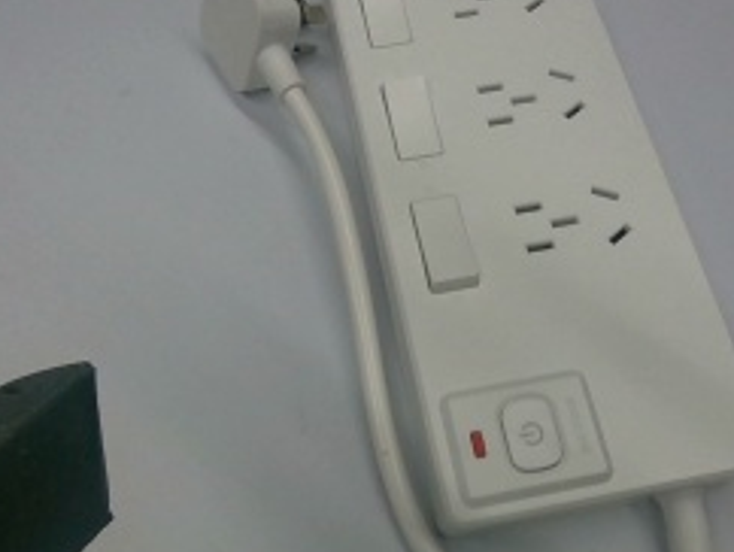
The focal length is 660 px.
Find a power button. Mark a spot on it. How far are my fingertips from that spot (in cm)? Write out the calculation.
Where the fingertips would meet: pixel (411, 392), depth ≈ 11.2 cm
Power button: pixel (532, 429), depth ≈ 16.5 cm
Forward = object depth - fingertip depth = 16.5 - 11.2 = 5.3 cm
Right of the fingertips ≈ 3.5 cm
Down from the fingertips ≈ 1.3 cm
Straight-line distance = √(forward² + right² + down²) = √(5.3² + 3.5² + 1.3²) = 6.5 cm
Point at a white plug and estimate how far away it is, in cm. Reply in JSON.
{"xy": [247, 25], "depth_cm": 21.3}
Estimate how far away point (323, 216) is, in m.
0.219
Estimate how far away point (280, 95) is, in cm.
21.4
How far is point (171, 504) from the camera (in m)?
0.189
